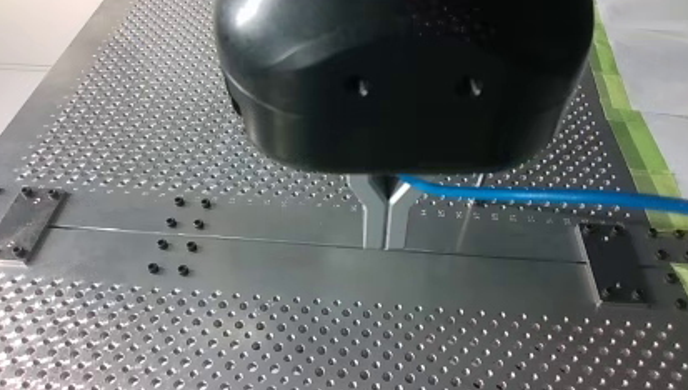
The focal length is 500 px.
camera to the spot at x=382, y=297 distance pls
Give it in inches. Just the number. 19.6
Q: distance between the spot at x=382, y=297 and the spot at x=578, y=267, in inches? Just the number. 8.3
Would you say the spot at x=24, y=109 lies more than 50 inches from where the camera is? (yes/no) no
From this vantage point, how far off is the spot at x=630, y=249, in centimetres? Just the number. 54.0
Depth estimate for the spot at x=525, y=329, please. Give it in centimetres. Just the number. 47.8
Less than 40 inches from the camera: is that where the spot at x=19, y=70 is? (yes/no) yes
